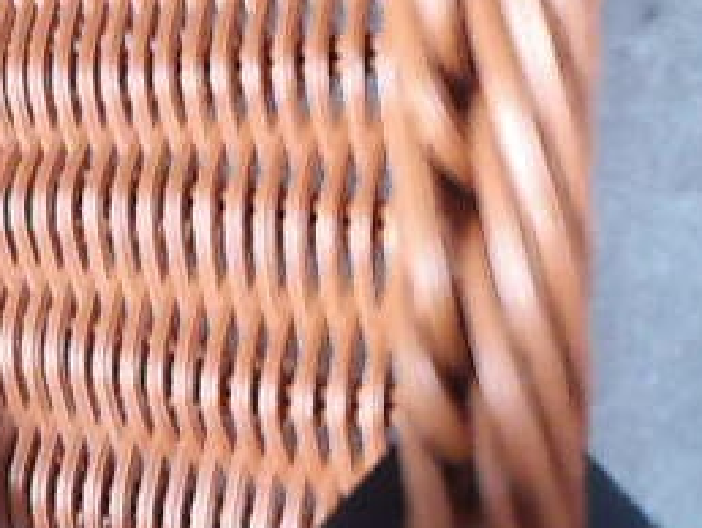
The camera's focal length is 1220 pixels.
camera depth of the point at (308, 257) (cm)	18.8
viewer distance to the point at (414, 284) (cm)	9.2
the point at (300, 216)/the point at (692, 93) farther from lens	point at (692, 93)
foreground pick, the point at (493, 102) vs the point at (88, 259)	point at (493, 102)
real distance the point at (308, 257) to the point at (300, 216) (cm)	0.6
